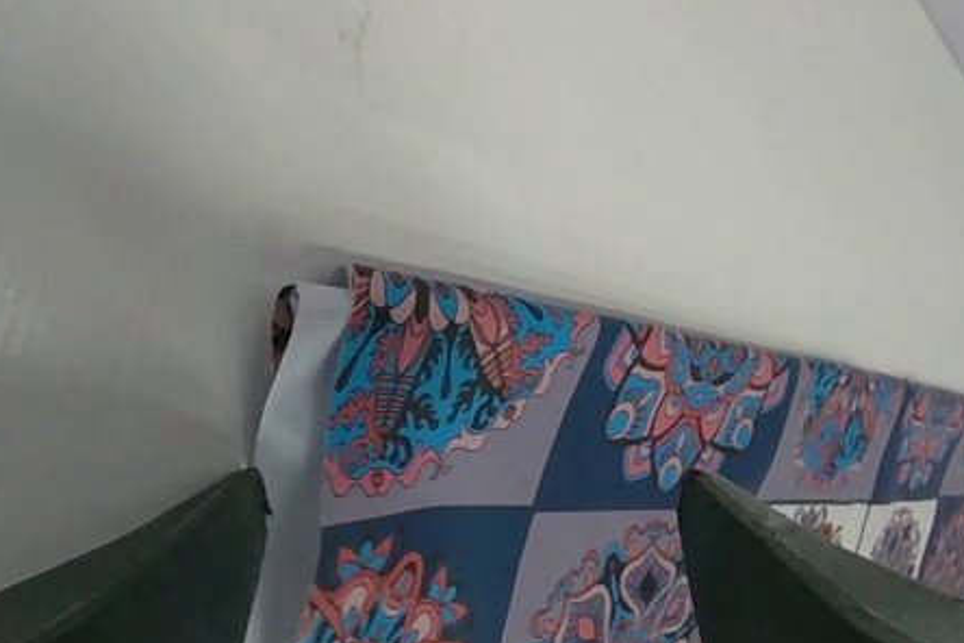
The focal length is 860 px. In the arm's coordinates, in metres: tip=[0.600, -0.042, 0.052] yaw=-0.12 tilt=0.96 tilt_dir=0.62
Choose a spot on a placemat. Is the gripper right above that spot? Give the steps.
Placemat: pixel (430, 376)
Going straight down, the gripper lands at: (369, 449)
Gap right in the picture ~ 0.016 m
Gap up in the picture ~ 0.012 m
Picture right, in the arm's axes = (cos(yaw), sin(yaw)) = (cos(-0.12), sin(-0.12)) = (0.993, -0.120)
Picture up, in the arm's axes = (-sin(yaw), cos(yaw)) = (0.120, 0.993)
Move = gap right * picture right + gap up * picture up = 0.016 * (0.993, -0.120) + 0.012 * (0.120, 0.993) = (0.017, 0.010) m
New position = tip + move = (0.600, -0.042) + (0.017, 0.010) = (0.617, -0.032) m
Length of the move = sqrt(0.017**2 + 0.010**2) = 0.01972 m
Lined up (within 0.02 m)? 0.01972 < 0.02, so yes
